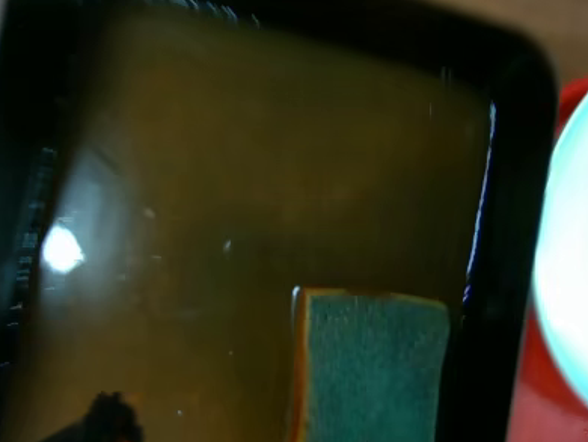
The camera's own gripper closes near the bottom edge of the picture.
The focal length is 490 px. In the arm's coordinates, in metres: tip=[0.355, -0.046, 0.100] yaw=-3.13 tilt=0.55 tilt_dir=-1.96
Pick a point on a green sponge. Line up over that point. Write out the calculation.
Green sponge: at (371, 346)
Spot straight below the gripper: (311, 358)
Error right in the image ~ 0.022 m
Error up in the image ~ 0.004 m
Image right, in the arm's axes = (cos(yaw), sin(yaw)) = (cos(-3.13), sin(-3.13)) = (-1.000, -0.012)
Image up, in the arm's axes = (-sin(yaw), cos(yaw)) = (0.012, -1.000)
Move = error right * image right + error up * image up = 0.022 * (-1.000, -0.012) + 0.004 * (0.012, -1.000) = (-0.022, -0.004) m
Goal = tip + move = (0.355, -0.046) + (-0.022, -0.004) = (0.333, -0.050) m
Distance to move = sqrt((-0.022)**2 + (-0.004)**2) = 0.022 m
Already lined up (within 0.02 m)? 0.022 >= 0.02, so no
